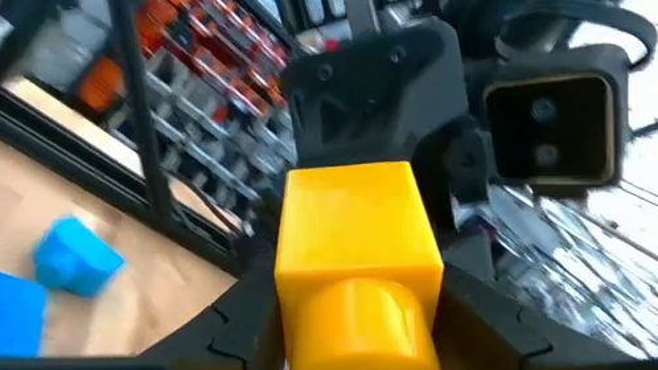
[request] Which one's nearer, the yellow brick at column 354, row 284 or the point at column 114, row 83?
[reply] That's the yellow brick at column 354, row 284.
